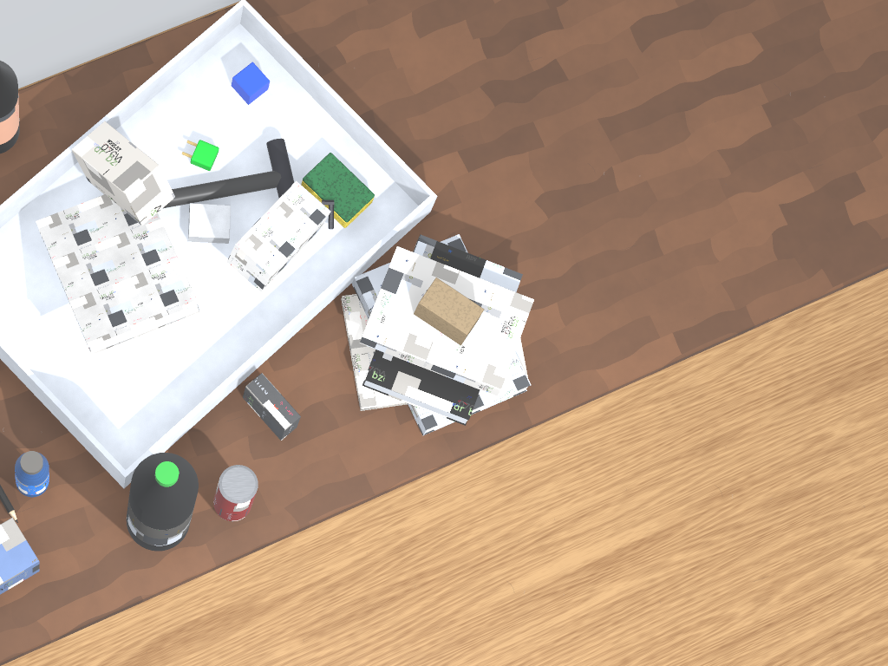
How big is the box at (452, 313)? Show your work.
Actual span ≈ 8.1 cm
Edge pixels: (424, 295), (473, 327)
Span in the image = √((473 − 424)² + (327 − 295)²) = 59 px
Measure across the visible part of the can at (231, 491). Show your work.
Actual span ≈ 5.2 cm
Edge pixels: (216, 486), (253, 499)
Span in the image = √((253 − 216)² + (499 − 486)²) = 39 px
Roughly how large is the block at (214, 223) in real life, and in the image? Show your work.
Actual span ≈ 5.6 cm
Edge pixels: (189, 222), (229, 224)
Span in the image = √((229 − 189)² + (224 − 222)²) = 40 px
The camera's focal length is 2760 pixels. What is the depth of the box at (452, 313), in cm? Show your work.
Depth = focal length × actual span / span in the image = 2760 × 8.1 / 59 = 378.9 cm
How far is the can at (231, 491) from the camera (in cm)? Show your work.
Depth = focal length × actual span / span in the image = 2760 × 5.2 / 39 = 368.0 cm
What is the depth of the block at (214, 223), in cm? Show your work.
Depth = focal length × actual span / span in the image = 2760 × 5.6 / 40 = 386.4 cm
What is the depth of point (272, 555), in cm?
457.0
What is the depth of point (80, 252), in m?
3.830
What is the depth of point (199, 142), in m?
3.945
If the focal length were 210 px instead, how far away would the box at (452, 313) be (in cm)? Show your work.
Depth = focal length × actual span / span in the image = 210 × 8.1 / 59 = 28.8 cm
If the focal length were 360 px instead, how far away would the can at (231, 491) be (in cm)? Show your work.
Depth = focal length × actual span / span in the image = 360 × 5.2 / 39 = 48.0 cm
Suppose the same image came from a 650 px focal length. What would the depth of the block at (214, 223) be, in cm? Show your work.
Depth = focal length × actual span / span in the image = 650 × 5.6 / 40 = 91.0 cm
